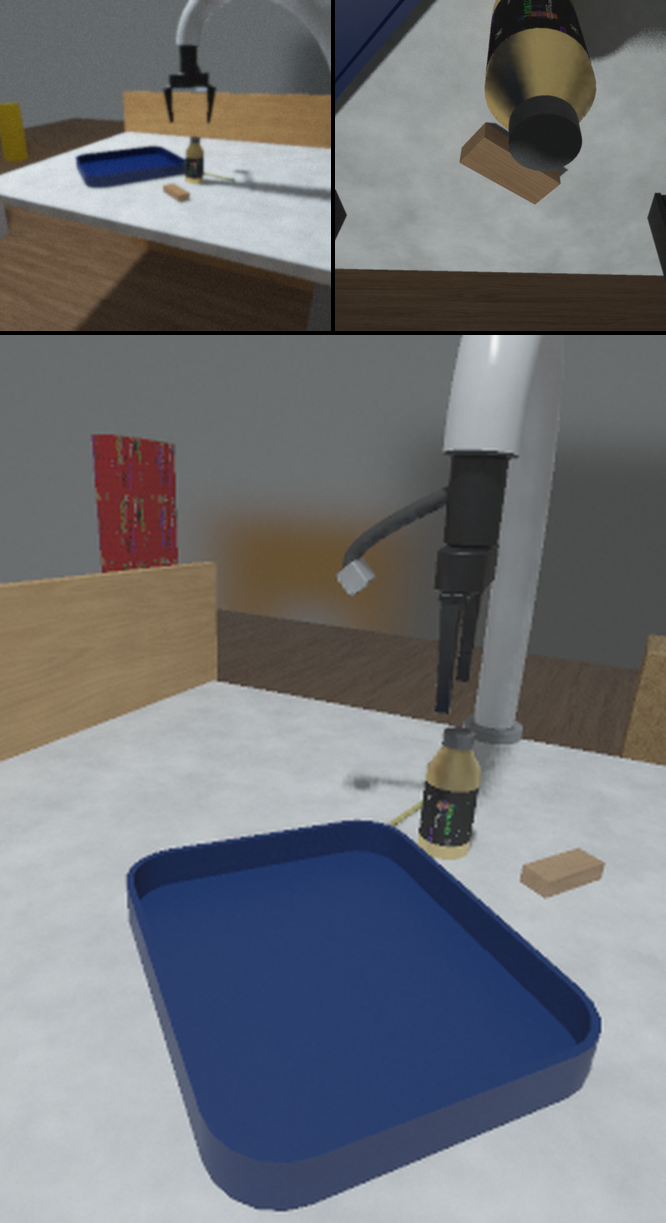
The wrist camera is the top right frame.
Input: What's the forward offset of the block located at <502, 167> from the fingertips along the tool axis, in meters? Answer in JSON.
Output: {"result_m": 0.149}
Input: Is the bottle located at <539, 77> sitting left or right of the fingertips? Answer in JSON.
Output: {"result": "right"}
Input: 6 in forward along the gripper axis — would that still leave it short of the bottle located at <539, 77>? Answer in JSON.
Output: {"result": false}
